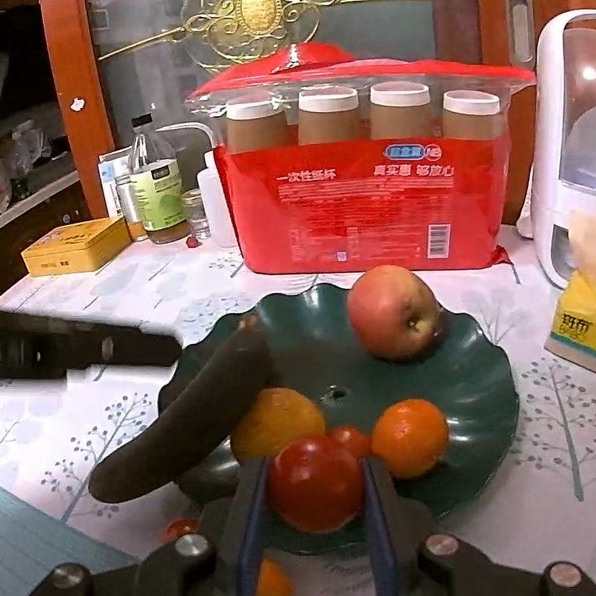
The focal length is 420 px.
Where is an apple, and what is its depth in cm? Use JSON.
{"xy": [395, 312], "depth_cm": 28.0}
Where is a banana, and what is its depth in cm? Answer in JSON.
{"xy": [184, 421], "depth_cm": 20.9}
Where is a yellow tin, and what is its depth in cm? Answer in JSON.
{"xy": [75, 244], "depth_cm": 53.3}
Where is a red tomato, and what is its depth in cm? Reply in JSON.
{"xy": [317, 482], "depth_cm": 11.0}
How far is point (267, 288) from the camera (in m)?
0.44
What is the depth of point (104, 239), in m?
0.56
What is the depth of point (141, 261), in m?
0.55
